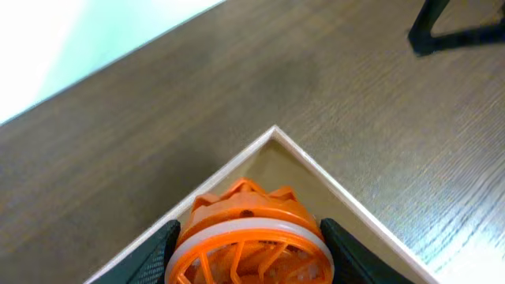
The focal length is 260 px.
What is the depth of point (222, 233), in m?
0.07
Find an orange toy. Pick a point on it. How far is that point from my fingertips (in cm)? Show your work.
Where the fingertips would meet: at (251, 233), depth ≈ 9.5 cm
Orange toy: at (249, 241), depth ≈ 7.3 cm
Ahead = object depth − fingertip depth = 7.3 − 9.5 = -2.2 cm
Right of the fingertips ≈ 0.0 cm
Down from the fingertips ≈ -0.6 cm
Total distance = √(ahead² + right² + down²) = √((-2.2)² + 0.0² + (-0.6)²) = 2.3 cm
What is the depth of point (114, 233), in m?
0.25
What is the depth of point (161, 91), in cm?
32.0
